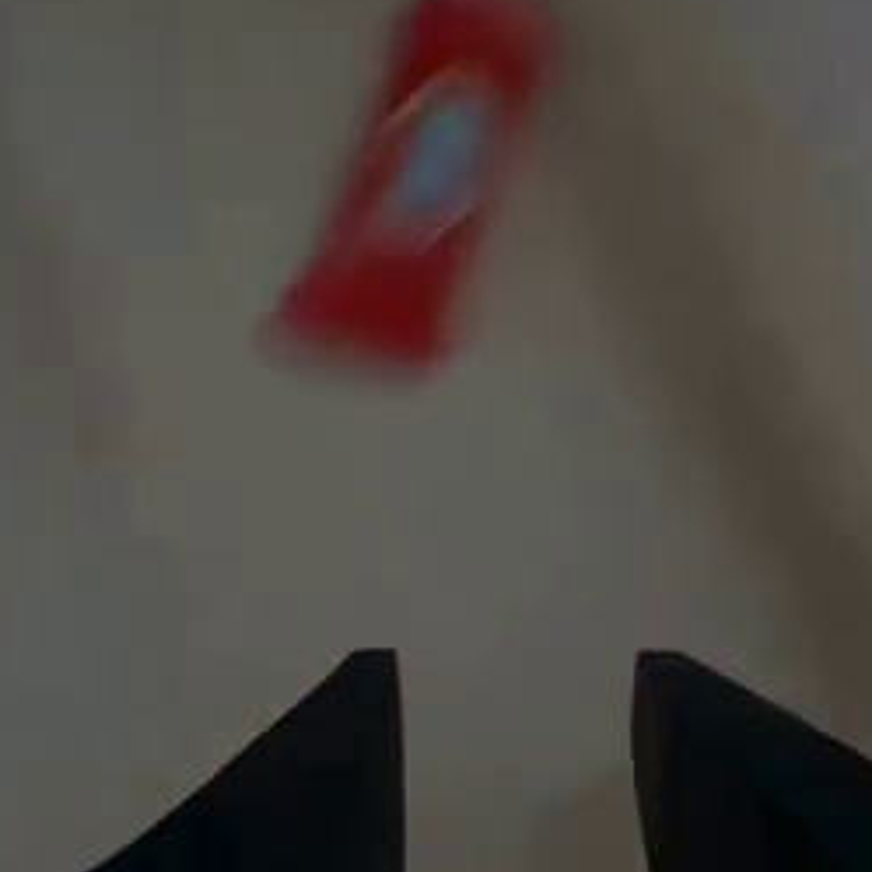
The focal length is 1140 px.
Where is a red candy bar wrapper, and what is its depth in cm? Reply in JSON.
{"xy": [376, 295], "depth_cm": 25.1}
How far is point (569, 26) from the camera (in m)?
0.270
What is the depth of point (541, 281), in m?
0.255
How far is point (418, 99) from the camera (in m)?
0.260
